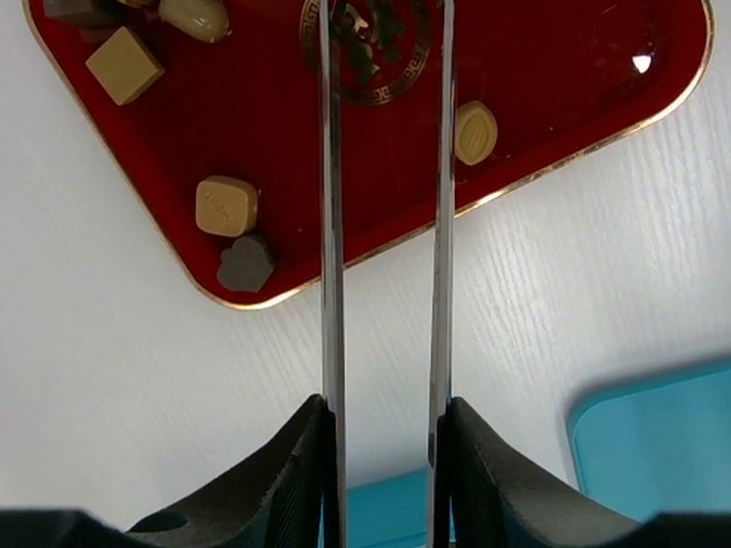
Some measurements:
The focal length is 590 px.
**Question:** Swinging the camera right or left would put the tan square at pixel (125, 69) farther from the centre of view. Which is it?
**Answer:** right

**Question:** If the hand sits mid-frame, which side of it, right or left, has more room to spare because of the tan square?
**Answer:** right

